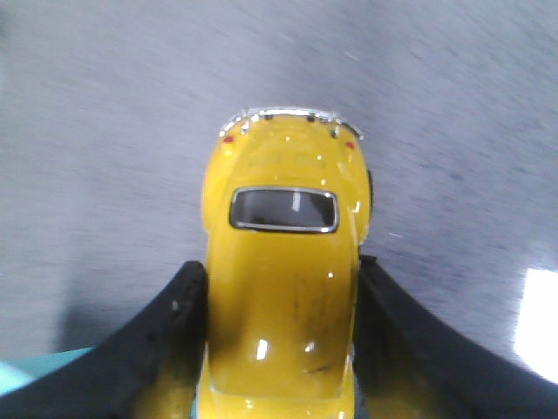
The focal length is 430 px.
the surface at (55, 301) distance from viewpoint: 0.36m.
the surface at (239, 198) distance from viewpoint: 0.11m.
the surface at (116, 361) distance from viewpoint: 0.07m.
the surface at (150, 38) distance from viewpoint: 0.36m.
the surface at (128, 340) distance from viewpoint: 0.08m.
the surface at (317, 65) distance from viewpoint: 0.31m.
